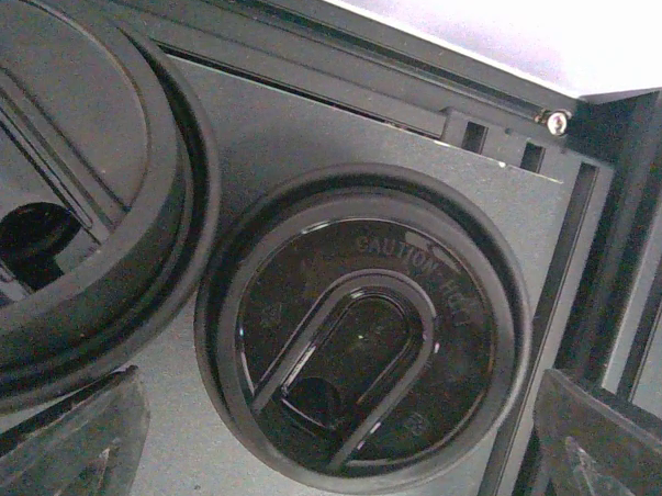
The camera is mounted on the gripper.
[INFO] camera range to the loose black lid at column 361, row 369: 10.6 centimeters.
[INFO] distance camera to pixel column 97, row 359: 8.1 centimeters.
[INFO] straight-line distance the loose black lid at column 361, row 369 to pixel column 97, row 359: 5.8 centimeters.
